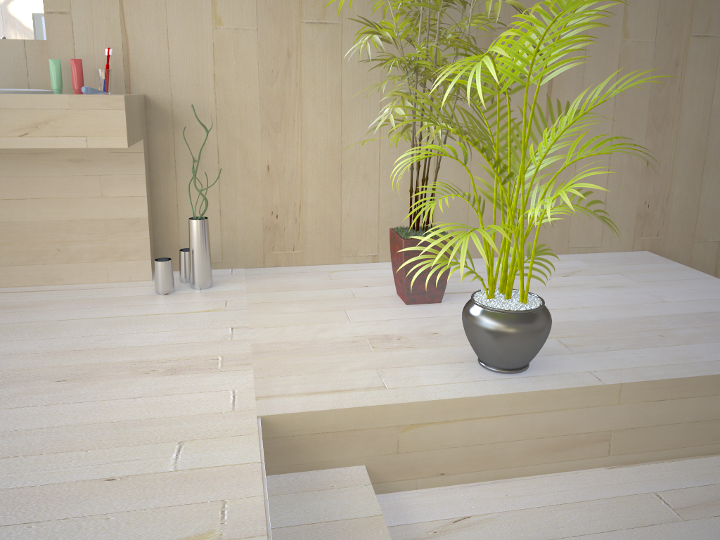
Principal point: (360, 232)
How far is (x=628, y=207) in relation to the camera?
3.19 meters

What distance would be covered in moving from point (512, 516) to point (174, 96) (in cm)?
204

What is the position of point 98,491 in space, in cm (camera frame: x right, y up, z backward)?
(-53, -52, -126)

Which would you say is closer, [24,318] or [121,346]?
[121,346]

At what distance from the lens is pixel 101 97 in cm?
208

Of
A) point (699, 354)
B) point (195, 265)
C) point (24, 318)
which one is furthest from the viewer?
point (195, 265)

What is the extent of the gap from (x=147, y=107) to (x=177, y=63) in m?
0.23

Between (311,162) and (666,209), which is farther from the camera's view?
(666,209)

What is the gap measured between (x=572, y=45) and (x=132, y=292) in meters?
2.26

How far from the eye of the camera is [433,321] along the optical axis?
2.22 meters

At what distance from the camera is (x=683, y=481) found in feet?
5.74

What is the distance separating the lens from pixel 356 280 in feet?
8.80

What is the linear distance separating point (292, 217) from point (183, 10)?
99 centimetres

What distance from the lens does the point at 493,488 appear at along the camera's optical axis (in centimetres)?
171

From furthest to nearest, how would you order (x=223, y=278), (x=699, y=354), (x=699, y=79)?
1. (x=699, y=79)
2. (x=223, y=278)
3. (x=699, y=354)

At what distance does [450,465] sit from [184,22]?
6.54 feet

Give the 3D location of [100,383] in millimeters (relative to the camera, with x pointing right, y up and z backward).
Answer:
(-716, -417, -1721)

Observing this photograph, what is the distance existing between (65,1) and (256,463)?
6.68 feet

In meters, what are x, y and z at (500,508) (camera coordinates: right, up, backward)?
(0.37, -0.72, -1.63)

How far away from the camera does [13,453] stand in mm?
1388

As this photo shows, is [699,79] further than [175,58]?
Yes

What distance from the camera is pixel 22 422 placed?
59.6 inches

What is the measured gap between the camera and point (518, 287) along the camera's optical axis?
261cm
